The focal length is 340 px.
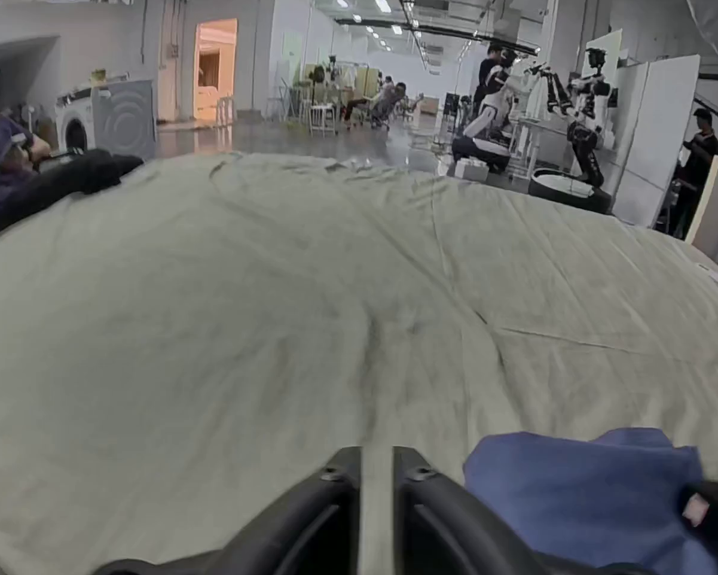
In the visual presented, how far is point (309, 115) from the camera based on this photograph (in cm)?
503.6

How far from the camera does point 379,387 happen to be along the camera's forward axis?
277 mm

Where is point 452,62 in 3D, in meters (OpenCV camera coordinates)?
(1.880, -4.698, 5.927)

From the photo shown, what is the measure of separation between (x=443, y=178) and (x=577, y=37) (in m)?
5.788

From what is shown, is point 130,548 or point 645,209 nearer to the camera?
point 130,548

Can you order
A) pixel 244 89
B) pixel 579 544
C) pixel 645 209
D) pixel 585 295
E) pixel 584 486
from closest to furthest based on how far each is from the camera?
1. pixel 579 544
2. pixel 584 486
3. pixel 585 295
4. pixel 645 209
5. pixel 244 89

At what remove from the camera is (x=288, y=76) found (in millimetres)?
6280

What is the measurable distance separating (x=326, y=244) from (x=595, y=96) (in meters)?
2.768

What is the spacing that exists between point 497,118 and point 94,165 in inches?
160.44

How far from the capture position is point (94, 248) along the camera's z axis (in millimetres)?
441

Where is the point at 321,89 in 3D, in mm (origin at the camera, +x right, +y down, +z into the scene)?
(-701, -3584, 5508)

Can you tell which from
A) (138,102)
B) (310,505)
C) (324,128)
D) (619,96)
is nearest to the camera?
(310,505)

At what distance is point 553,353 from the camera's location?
332 mm

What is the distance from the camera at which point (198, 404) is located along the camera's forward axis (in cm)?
24.1

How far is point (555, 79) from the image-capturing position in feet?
6.851

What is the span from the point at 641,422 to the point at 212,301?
478 mm

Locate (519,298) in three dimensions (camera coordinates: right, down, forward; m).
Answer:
(0.216, 0.013, 0.425)

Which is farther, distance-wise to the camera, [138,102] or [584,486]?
[138,102]

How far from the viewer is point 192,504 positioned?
6.80 inches

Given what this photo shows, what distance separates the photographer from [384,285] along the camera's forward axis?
0.416m

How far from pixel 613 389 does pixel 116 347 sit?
514mm

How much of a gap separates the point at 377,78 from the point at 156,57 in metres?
4.594

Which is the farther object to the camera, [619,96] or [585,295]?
[619,96]
